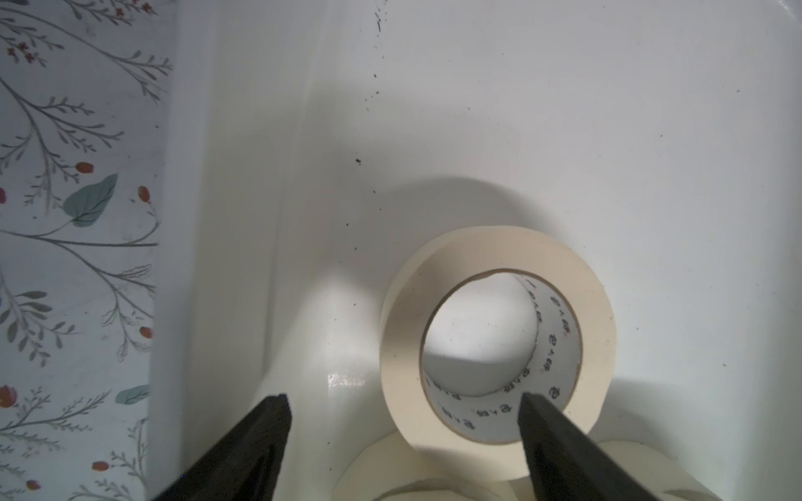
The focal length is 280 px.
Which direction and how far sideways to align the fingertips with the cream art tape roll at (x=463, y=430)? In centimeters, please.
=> Right 3.2 cm
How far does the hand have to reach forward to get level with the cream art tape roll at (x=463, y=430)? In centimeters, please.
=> About 2.5 cm
